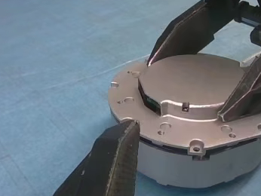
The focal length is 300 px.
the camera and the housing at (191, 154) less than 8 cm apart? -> No
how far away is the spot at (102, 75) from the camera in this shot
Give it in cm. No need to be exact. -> 25
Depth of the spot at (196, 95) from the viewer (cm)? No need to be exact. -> 14
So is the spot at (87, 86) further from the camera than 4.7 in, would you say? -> Yes
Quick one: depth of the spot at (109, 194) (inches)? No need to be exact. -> 3
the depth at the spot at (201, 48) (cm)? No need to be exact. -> 19
